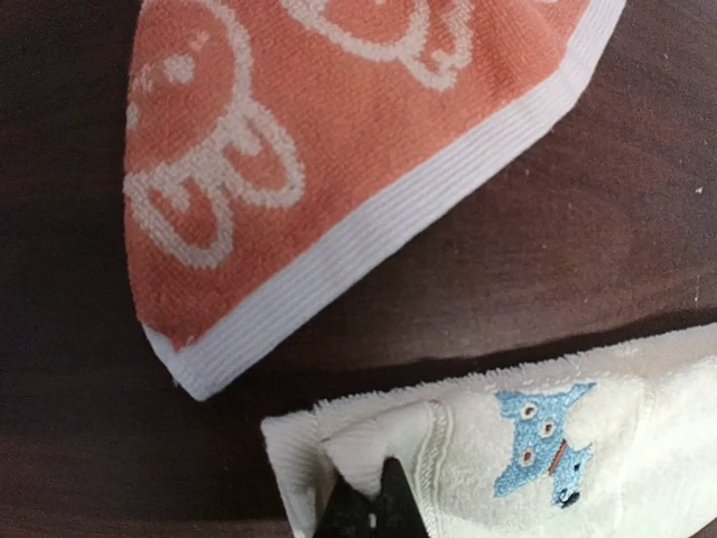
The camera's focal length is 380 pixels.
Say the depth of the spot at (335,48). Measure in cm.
around 8 cm
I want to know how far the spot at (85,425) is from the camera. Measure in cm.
around 8 cm
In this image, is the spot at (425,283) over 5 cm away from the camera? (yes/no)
yes
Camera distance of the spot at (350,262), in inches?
around 3 in
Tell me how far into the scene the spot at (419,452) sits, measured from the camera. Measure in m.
around 0.09 m
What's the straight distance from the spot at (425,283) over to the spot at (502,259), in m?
around 0.02 m
